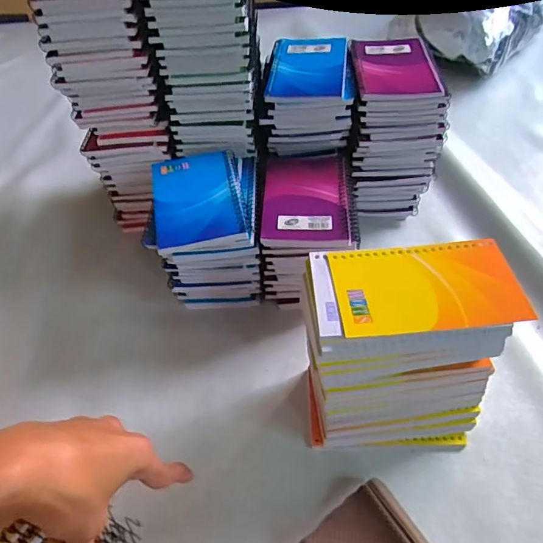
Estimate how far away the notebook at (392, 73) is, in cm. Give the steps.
Edges: (354, 70), (435, 67)
Real size ≈ 8.9 cm
Size in the image = √((435 − 354)² + (70 − 67)²) = 81 px
Focal length ≈ 480 px
Distance from the camera = focal length × real size ÷ size in the image = 480 × 8.9 ÷ 81 = 52.7 cm
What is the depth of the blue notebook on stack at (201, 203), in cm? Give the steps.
Edges: (195, 155), (207, 249)
Real size ≈ 9.2 cm
Size in the image = √((207 − 195)² + (249 − 155)²) = 95 px
Distance from the camera = focal length × real size ÷ size in the image = 480 × 9.2 ÷ 95 = 46.5 cm
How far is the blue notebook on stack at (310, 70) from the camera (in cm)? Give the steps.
Edges: (269, 70), (346, 70)
Real size ≈ 8.4 cm
Size in the image = 346 − 269 = 77 px
Distance from the camera = focal length × real size ÷ size in the image = 480 × 8.4 ÷ 77 = 52.4 cm
